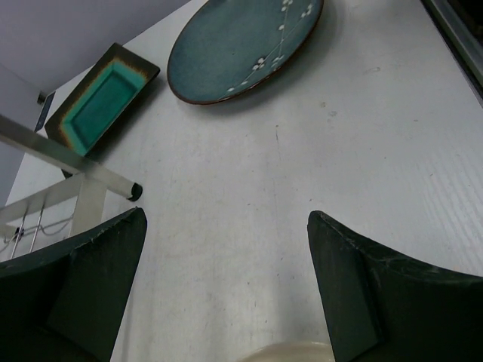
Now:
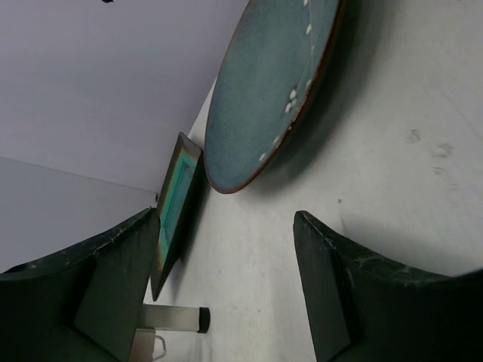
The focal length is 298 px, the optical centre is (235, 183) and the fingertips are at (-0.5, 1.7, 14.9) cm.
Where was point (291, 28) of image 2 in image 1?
[268, 19]
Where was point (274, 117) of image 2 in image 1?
[242, 69]
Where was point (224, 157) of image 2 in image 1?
[187, 80]
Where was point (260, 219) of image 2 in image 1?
[211, 129]
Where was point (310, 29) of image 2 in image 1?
[282, 28]
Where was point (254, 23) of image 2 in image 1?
out of view
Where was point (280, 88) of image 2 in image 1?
[250, 53]
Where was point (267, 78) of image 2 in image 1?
[239, 41]
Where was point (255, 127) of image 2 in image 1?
[221, 69]
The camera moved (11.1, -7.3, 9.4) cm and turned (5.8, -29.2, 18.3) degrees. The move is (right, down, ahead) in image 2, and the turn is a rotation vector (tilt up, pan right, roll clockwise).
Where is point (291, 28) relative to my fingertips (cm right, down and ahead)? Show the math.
Match in image 1: (268, 19)
Lens distortion: small
Corrected for the turn = (268, 19) rotated by (-5.8, 29.2, -18.3) degrees = (377, 7)
Disparity in x = 377 − 291 = 86 px
Pixels from centre = 377 − 235 = 142 px
Depth = (focal length × move right − pixels from centre × move ahead) ÷ disparity = (298 × 11.1 − 142 × 9.4) ÷ 86 = (3307.8 − 1334.8) ÷ 86 = 1973 ÷ 86 = 22.9 cm
Right of the camera ≈ 4.4 cm
Down from the camera ≈ -12.1 cm
From the fingertips = (right, down, depth) − fingertips = (4.4, -12.1, 22.9) − (-0.5, 1.7, 14.9) = (4.9, -13.8, 8.0) cm
Between the fingers? no
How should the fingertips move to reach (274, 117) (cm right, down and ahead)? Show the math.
Match in image 1: (242, 69)
Lens distortion: small
Corrected for the turn = (242, 69) rotated by (-5.8, 29.2, -18.3) degrees = (367, 69)
Disparity in x = 367 − 274 = 93 px
Pixels from centre = 367 − 235 = 132 px
Depth = (focal length × move right − pixels from centre × move ahead) ÷ disparity = (298 × 11.1 − 132 × 9.4) ÷ 93 = (3307.8 − 1240.8) ÷ 93 = 2067 ÷ 93 = 22.2 cm
Right of the camera = (x − centre x) × depth ÷ focal length = (274 − 235) × 22.2 ÷ 298 = 2.9 cm
Down from the camera = (y − centre y) × depth ÷ focal length = (117 − 183) × 22.2 ÷ 298 = -4.9 cm
From the fingertips = (right, down, depth) − fingertips = (2.9, -4.9, 22.2) − (-0.5, 1.7, 14.9) = (3.4, -6.6, 7.3) cm
Between the fingers? no
